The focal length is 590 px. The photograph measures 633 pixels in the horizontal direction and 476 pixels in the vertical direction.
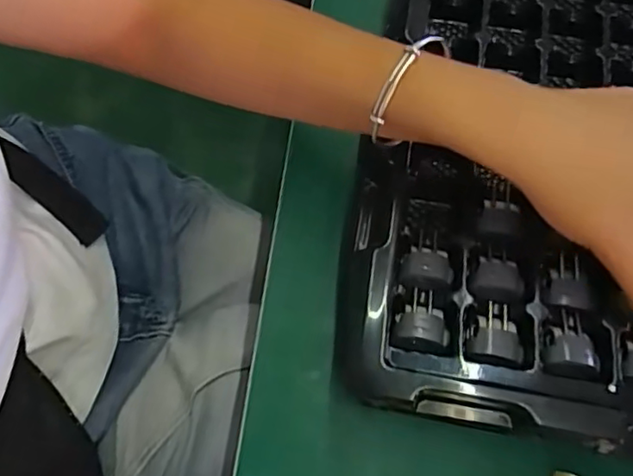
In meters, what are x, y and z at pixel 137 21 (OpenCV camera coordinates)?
(-0.102, -0.123, 0.319)

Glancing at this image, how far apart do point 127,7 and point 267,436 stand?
0.848 ft

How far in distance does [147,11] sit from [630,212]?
0.878 ft

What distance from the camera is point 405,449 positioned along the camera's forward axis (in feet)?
1.172

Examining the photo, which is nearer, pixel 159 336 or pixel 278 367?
pixel 278 367

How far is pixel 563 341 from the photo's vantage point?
307 millimetres

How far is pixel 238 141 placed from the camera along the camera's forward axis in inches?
42.43

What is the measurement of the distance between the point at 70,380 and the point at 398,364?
25.1 centimetres

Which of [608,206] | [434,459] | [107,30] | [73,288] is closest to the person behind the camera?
[608,206]

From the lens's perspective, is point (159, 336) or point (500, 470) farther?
point (159, 336)

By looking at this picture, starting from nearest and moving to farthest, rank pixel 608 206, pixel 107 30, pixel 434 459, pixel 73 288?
pixel 608 206 → pixel 107 30 → pixel 434 459 → pixel 73 288

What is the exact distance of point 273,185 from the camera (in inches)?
42.82

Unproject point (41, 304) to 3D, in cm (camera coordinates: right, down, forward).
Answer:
(-18.4, 4.2, 40.6)

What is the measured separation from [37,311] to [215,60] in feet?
0.693

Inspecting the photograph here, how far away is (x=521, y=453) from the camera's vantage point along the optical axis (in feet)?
1.183

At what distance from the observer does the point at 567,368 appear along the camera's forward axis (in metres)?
0.301

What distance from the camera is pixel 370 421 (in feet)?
1.189

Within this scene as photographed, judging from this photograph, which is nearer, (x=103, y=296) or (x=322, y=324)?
(x=322, y=324)

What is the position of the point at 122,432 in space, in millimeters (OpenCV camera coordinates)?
(-146, 142, 468)

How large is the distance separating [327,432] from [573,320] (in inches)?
6.00

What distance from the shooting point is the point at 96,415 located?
448mm

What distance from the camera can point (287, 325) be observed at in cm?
37.9

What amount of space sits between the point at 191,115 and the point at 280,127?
179 millimetres
